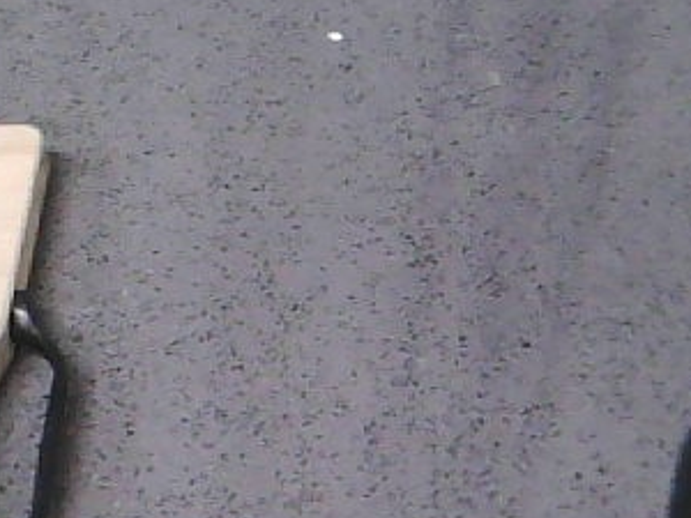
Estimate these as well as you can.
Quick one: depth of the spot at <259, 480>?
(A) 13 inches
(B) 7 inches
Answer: A
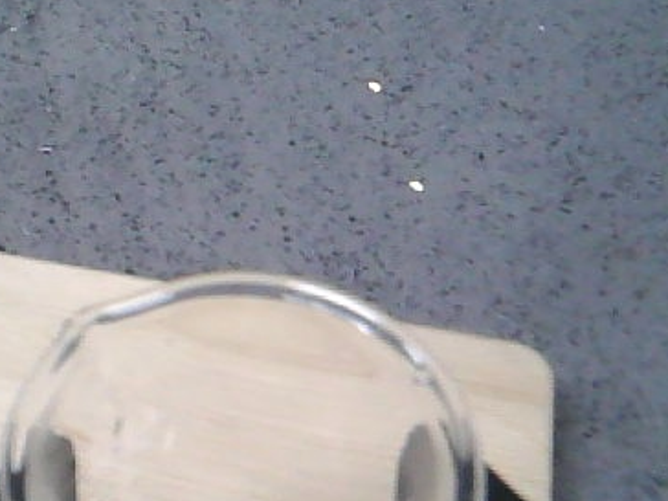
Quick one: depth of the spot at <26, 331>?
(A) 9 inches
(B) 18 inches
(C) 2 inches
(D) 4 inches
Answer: A
